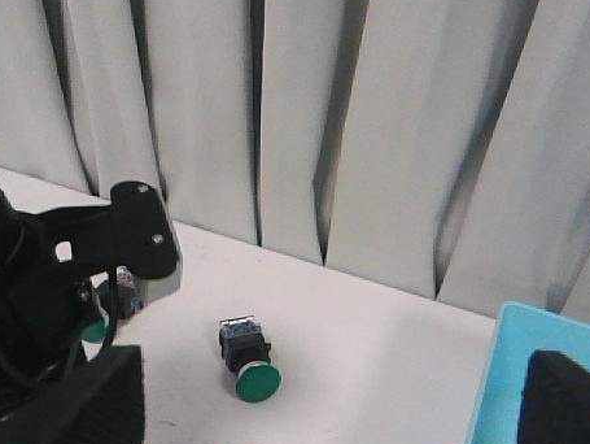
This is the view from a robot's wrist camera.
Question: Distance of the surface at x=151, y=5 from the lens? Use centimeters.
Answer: 60.6

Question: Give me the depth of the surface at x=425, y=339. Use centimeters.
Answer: 61.7

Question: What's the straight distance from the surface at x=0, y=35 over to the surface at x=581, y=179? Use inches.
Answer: 23.1

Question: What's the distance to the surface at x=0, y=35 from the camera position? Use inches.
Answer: 27.0

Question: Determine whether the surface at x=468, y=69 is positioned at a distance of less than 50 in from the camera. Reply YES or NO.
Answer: YES

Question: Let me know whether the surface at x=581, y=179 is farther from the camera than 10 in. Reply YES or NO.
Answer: YES

